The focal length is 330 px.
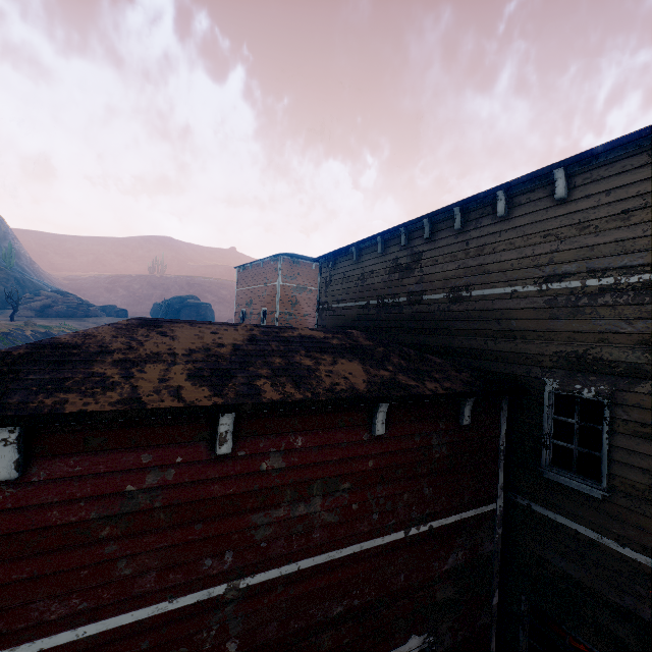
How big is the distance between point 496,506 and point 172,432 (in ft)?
18.7

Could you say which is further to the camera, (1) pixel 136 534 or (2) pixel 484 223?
(2) pixel 484 223

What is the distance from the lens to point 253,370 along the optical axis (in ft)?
13.9

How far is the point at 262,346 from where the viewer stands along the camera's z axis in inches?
196

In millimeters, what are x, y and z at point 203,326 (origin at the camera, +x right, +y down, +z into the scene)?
(-1965, 8, 5219)

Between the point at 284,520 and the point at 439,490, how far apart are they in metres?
2.64

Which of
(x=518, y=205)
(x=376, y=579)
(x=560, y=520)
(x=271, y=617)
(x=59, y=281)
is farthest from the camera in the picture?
(x=59, y=281)

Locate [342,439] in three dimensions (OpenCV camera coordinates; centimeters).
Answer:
(23, 152, 437)

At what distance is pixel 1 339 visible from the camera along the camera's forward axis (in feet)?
85.3

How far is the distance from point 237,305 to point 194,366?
2689cm

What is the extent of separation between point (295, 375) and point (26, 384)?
2.72 m

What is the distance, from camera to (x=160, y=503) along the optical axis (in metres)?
3.36

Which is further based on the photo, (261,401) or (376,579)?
(376,579)

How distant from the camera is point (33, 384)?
3018 millimetres

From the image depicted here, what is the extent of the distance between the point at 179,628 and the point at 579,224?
7.95m

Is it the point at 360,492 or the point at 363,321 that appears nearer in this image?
the point at 360,492

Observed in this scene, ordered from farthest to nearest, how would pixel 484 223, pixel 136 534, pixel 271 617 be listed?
pixel 484 223, pixel 271 617, pixel 136 534

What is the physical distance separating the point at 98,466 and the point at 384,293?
843 cm

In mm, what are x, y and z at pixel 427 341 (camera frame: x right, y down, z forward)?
(2626, 409, 8445)

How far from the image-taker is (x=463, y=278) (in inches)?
299

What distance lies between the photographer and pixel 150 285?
77.9 m

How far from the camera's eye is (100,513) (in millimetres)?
3117

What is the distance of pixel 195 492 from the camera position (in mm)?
3516
